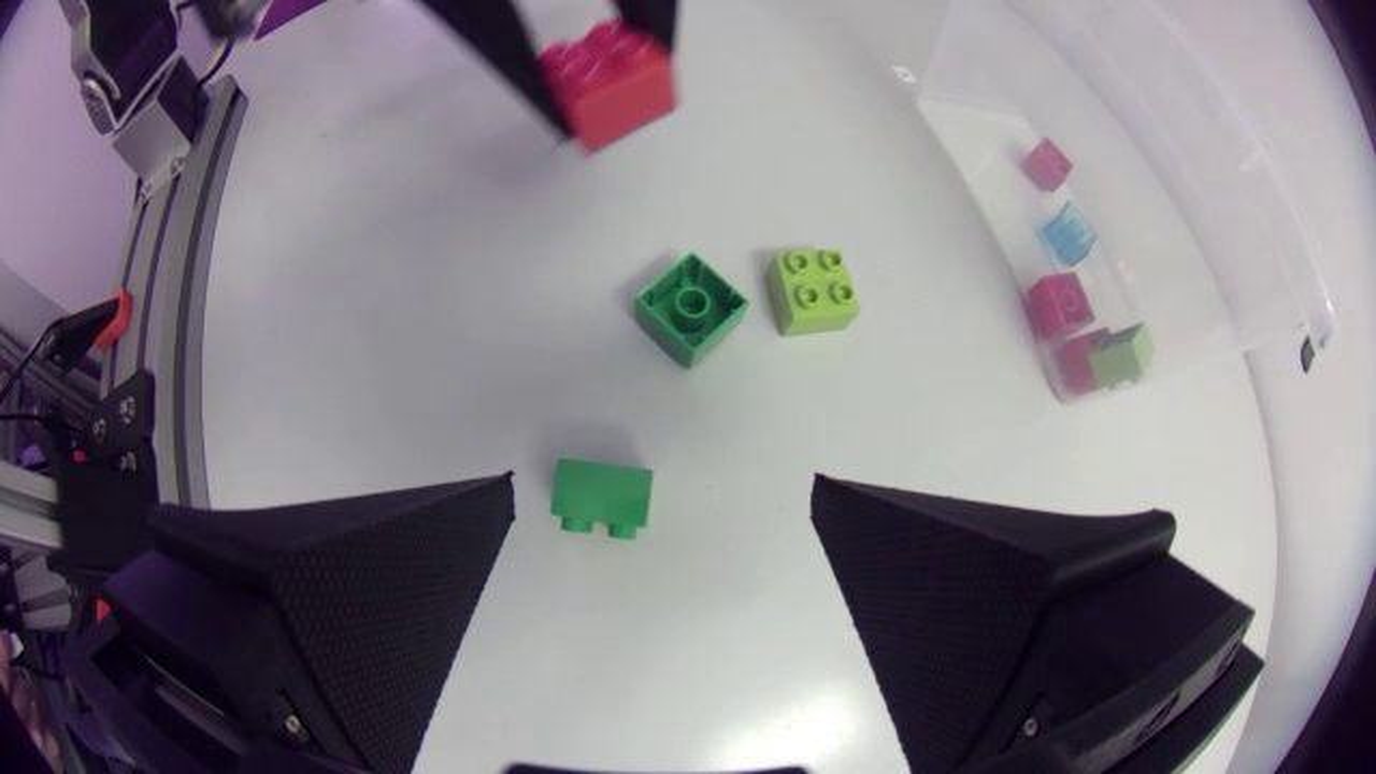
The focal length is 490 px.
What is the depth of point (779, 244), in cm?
22.6
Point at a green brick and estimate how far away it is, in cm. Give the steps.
Location: (809, 278)
Opposite edges: (804, 250), (820, 330)
Apparent size = √((820 − 804)² + (330 − 250)²) = 82 px
Physical size ≈ 3.4 cm
Depth = focal length × physical size ÷ apparent size = 490 × 3.4 ÷ 82 = 20.3 cm
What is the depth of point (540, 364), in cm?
19.8
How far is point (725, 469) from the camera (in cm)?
18.9
